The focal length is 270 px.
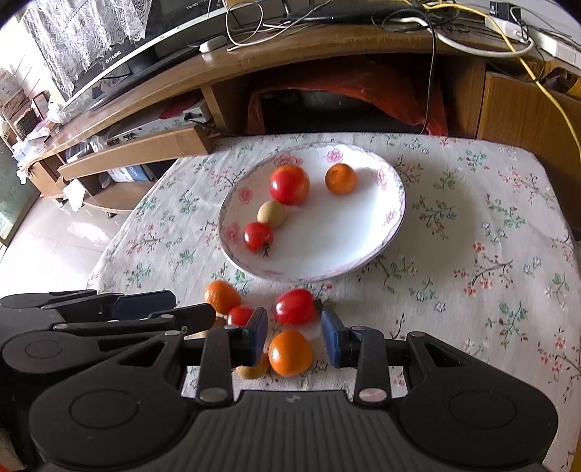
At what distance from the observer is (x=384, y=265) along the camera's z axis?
230 mm

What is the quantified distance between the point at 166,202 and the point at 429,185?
35.1 centimetres

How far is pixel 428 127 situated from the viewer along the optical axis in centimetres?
34.7

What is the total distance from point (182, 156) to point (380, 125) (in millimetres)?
345

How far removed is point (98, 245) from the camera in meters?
1.251

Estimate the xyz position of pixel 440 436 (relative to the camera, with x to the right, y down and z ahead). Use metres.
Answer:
(0.030, 0.037, 0.039)

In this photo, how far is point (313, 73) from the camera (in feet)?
1.278

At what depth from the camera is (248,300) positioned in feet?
0.813

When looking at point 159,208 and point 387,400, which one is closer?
point 387,400

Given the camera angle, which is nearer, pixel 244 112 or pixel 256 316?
pixel 256 316

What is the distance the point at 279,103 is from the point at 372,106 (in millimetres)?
161

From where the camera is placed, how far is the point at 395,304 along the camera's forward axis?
0.684ft

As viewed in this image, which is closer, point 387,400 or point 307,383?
point 387,400

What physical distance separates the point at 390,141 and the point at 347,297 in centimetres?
22.5

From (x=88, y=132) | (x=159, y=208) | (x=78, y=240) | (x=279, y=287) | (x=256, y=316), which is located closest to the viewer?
(x=256, y=316)

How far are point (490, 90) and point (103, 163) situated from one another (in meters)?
0.772

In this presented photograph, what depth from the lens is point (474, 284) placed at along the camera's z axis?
0.193m

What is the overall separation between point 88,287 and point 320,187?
0.336 meters

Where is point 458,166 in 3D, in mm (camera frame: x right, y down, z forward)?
(198, -103, 268)

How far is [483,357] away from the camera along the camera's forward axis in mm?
158

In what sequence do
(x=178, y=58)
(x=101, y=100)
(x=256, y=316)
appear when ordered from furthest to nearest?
1. (x=101, y=100)
2. (x=178, y=58)
3. (x=256, y=316)

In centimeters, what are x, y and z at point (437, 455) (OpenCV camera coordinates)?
(2.7, 3.8, 3.5)

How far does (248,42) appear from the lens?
1.186ft
